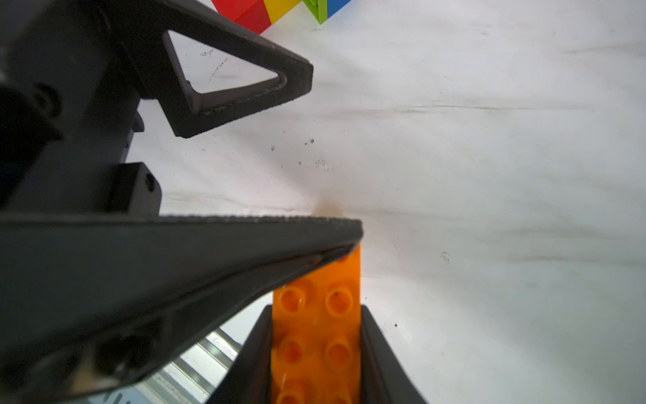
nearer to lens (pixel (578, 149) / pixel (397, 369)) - pixel (397, 369)
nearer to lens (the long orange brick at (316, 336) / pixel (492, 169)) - the long orange brick at (316, 336)
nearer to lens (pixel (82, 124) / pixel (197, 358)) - pixel (82, 124)
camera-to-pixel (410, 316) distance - 21.5 cm
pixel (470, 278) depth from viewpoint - 21.4 cm
